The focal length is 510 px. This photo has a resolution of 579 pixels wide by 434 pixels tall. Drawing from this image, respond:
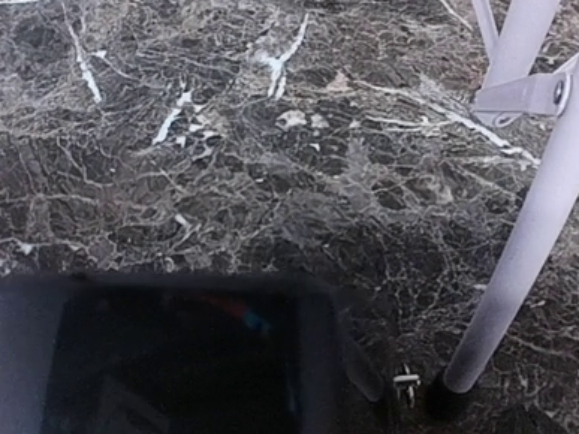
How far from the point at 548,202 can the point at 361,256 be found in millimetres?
132

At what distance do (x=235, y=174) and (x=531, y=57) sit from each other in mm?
159

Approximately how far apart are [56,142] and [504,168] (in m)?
0.263

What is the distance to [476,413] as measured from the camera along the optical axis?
213mm

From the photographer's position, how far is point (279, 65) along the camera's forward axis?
0.979ft

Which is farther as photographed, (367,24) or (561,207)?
(367,24)

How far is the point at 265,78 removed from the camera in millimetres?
296

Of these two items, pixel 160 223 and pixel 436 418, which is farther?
pixel 160 223

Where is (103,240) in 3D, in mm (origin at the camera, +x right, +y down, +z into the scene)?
(-99, 13, 264)

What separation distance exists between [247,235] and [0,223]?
152 mm

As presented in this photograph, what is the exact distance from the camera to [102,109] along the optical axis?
0.979 feet

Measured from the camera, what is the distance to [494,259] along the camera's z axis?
240mm

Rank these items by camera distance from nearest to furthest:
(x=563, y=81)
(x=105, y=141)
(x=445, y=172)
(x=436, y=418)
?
1. (x=563, y=81)
2. (x=436, y=418)
3. (x=445, y=172)
4. (x=105, y=141)

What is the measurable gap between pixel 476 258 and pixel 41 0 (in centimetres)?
36.4

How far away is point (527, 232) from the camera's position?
13.1 centimetres

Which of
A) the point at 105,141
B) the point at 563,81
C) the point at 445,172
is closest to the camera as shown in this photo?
the point at 563,81

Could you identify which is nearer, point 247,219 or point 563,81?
point 563,81

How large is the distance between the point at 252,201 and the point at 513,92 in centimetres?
15.0

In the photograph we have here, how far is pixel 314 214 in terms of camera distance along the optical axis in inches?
10.19

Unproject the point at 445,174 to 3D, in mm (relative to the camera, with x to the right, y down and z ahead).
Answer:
(82, -22, 261)

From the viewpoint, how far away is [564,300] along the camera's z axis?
0.228m

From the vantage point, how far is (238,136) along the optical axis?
0.923 feet

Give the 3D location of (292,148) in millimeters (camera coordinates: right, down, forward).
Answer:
(2, -37, 275)
